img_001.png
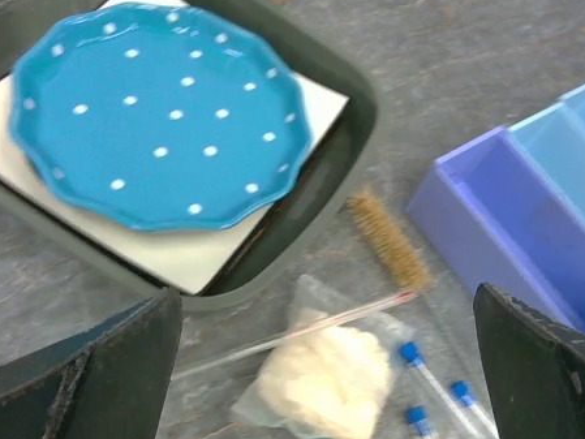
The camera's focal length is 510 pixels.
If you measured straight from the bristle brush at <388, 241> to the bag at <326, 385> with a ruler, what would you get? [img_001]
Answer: ~5.0 inches
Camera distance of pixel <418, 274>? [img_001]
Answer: ~15.2 inches
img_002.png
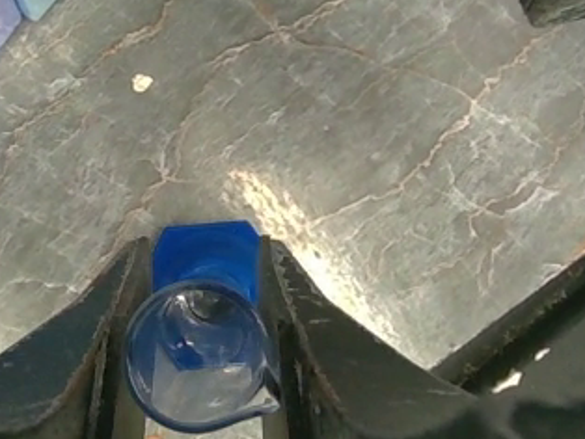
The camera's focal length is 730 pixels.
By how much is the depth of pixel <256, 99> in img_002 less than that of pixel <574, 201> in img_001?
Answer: 6.7 inches
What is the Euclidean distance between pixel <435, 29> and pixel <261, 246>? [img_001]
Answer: ~13.2 inches
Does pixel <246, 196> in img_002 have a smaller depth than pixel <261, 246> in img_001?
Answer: Yep
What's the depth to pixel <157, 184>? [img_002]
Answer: ~10.4 inches
